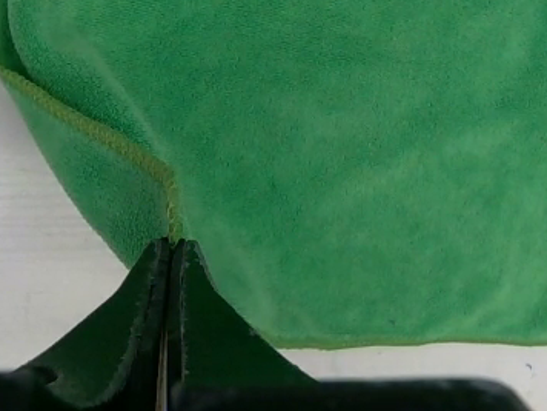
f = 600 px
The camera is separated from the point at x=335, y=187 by 27.3 cm.
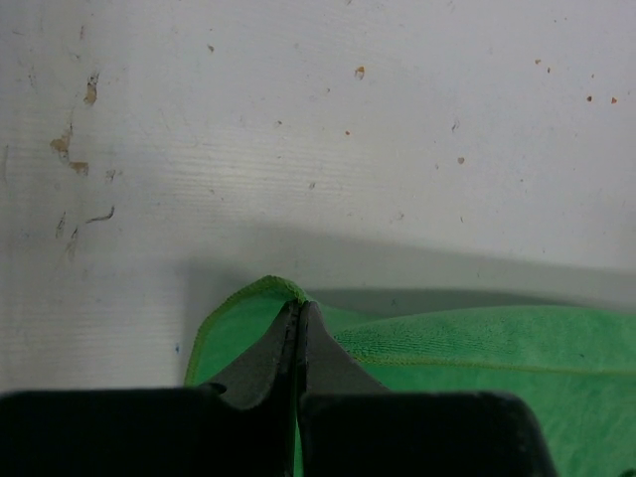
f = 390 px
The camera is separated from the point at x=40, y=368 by 21.1 cm.
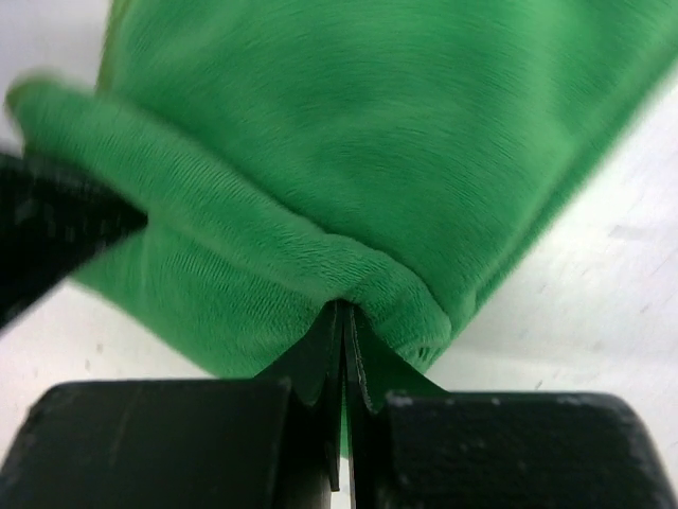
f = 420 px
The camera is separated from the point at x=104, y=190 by 13.1 cm.
